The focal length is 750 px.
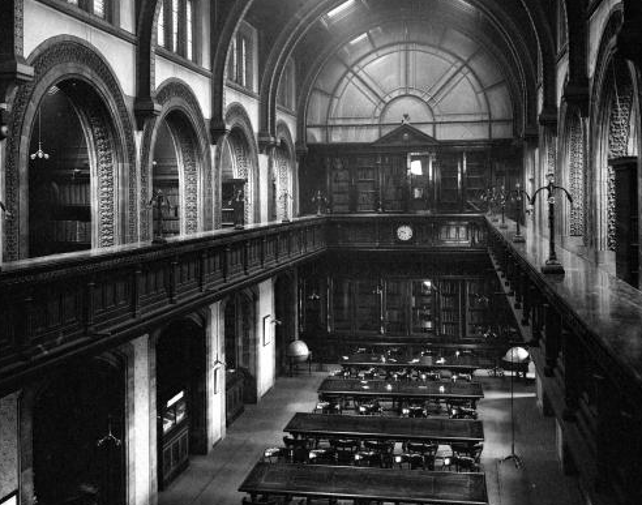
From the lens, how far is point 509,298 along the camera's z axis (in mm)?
12977

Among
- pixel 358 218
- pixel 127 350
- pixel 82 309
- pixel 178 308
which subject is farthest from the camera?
pixel 358 218

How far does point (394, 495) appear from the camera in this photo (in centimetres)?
1089

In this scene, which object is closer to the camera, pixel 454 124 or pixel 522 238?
pixel 522 238

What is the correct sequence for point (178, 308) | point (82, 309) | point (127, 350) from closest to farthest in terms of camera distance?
point (82, 309), point (178, 308), point (127, 350)

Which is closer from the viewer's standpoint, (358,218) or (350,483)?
(350,483)

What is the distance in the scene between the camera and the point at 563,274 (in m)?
7.63

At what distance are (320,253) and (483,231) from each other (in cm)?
500

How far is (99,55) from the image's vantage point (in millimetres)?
11630

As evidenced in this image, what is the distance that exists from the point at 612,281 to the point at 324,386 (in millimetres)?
11135

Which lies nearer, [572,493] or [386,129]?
[572,493]

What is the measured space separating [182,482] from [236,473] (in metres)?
1.09

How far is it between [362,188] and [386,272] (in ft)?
10.6

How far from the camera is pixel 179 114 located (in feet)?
49.4

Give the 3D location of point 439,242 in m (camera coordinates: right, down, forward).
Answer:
(3.64, -0.32, 23.09)

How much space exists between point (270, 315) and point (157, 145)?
5.82m

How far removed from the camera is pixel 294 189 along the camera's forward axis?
81.7 feet

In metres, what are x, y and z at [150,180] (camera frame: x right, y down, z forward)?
(-3.07, -1.30, 13.45)

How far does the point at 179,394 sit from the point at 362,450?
13.3 feet

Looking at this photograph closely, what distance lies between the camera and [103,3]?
40.0ft

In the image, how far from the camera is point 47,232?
62.3 ft

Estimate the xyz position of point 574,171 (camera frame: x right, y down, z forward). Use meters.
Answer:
(5.24, -1.67, 15.50)

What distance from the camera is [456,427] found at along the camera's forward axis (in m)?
14.4
